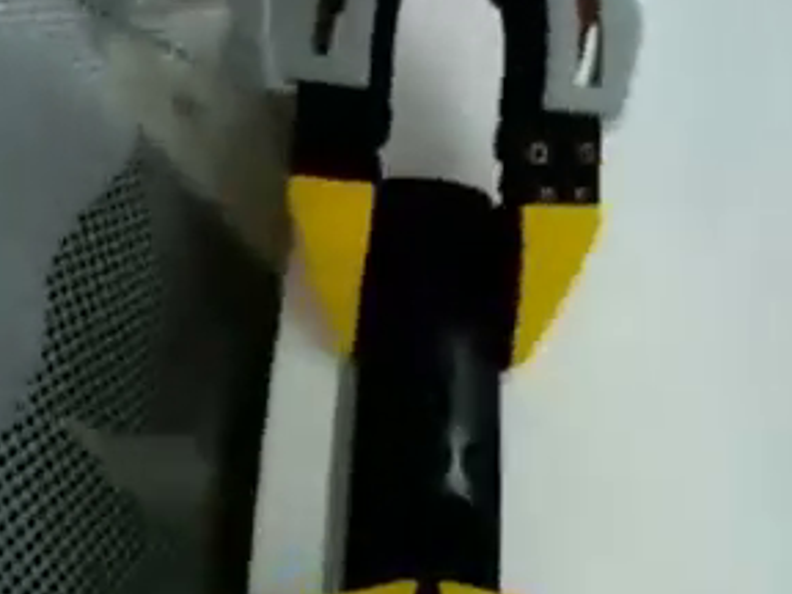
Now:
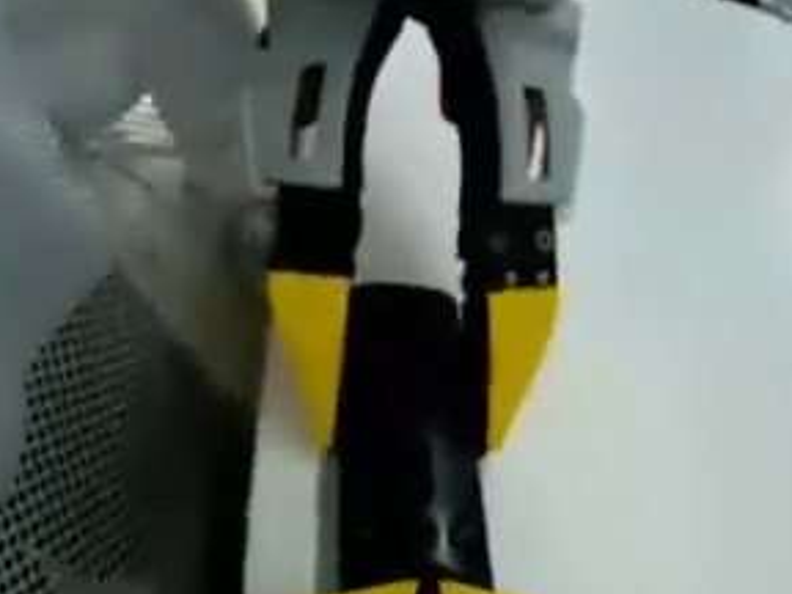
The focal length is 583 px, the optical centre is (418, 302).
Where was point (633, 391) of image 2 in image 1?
[671, 316]
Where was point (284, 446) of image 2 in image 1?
[304, 345]
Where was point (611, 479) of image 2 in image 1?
[636, 411]
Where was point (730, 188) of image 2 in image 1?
out of view
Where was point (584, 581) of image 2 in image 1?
[595, 516]
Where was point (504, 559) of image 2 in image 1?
[518, 486]
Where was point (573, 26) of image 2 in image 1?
out of view
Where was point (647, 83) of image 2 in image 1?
out of view
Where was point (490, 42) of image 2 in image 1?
out of view
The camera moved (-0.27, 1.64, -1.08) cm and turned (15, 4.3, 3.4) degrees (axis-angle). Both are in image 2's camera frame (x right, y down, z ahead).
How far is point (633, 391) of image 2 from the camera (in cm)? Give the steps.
Same point in image 1: (671, 316)
Lens distortion: too large to triangulate
Depth by eye ~ 18.9 cm
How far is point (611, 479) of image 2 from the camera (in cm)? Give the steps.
Same point in image 1: (636, 411)
Lens distortion: too large to triangulate
Depth by eye ~ 16.5 cm
